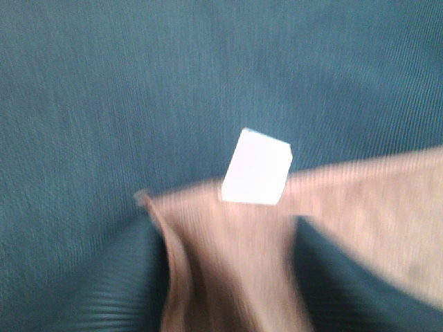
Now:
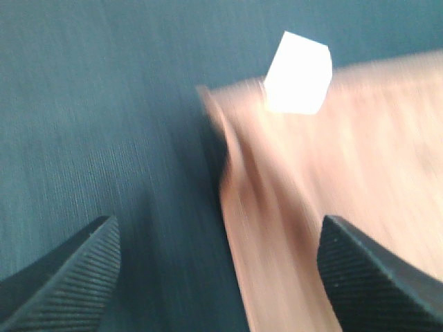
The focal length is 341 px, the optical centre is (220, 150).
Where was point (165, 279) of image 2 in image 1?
out of view
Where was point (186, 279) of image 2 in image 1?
out of view
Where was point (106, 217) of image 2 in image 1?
on the gripper
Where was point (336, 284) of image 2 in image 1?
on the gripper
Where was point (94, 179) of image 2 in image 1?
out of view
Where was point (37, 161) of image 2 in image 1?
out of view
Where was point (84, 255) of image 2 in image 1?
on the gripper
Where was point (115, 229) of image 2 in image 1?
on the gripper
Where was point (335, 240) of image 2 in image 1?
on the gripper
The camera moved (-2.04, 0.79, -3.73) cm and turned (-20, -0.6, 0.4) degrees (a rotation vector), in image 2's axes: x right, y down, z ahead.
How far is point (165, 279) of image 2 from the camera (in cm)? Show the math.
Match in image 1: out of view, so can't triangulate
Depth: about 18.3 cm
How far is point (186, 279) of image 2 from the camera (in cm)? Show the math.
Match in image 1: out of view, so can't triangulate
Depth: about 18.3 cm
